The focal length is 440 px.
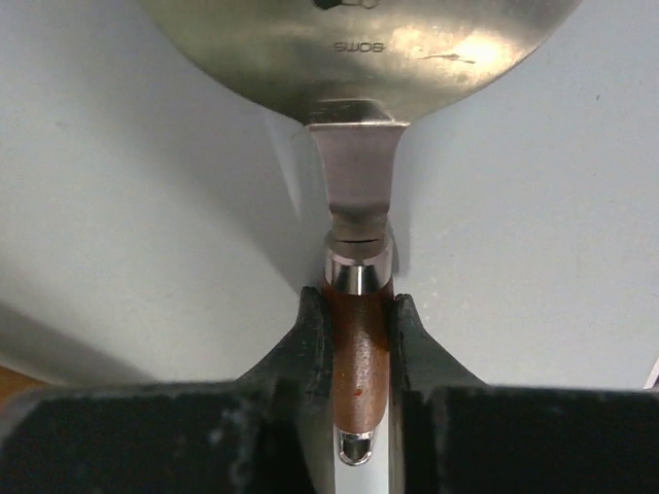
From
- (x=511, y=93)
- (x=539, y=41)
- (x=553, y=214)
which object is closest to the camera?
(x=539, y=41)

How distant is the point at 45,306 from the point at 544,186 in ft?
0.53

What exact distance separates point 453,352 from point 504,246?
2.37 inches

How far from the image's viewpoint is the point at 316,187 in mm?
124

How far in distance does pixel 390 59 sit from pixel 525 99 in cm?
4.5

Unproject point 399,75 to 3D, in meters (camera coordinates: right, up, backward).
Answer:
(0.014, 0.035, -0.089)

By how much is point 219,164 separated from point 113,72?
3.0 centimetres

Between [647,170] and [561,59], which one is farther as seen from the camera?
[647,170]

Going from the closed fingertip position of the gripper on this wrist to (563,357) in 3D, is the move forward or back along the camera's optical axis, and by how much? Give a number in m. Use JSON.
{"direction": "forward", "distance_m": 0.044}

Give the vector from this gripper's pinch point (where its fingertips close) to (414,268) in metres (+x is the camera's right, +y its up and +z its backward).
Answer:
(0.017, 0.011, 0.001)

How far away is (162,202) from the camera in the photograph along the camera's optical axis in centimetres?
12.5

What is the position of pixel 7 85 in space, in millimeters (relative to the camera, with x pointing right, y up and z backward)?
(-70, 35, -102)

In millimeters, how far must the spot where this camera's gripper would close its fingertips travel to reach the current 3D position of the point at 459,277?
35

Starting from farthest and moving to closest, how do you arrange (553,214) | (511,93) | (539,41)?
(553,214) > (511,93) > (539,41)

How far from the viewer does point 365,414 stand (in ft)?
0.50

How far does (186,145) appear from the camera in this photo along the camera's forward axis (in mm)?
114

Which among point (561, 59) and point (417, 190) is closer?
point (561, 59)

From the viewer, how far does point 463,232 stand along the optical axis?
13.9 centimetres

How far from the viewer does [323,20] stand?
0.268 ft

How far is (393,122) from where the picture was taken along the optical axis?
9.7 cm

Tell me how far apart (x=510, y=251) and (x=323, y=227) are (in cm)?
6.4

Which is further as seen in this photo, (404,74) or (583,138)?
(583,138)

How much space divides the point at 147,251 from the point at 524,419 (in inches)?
4.94

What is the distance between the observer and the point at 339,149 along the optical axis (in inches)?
3.99

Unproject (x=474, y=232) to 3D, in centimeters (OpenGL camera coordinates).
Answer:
(4.6, 0.5, -13.9)

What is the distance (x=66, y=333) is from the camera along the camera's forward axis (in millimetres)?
159

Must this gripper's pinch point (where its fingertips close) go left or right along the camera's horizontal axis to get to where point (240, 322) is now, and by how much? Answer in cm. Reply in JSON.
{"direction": "left", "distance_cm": 4.3}
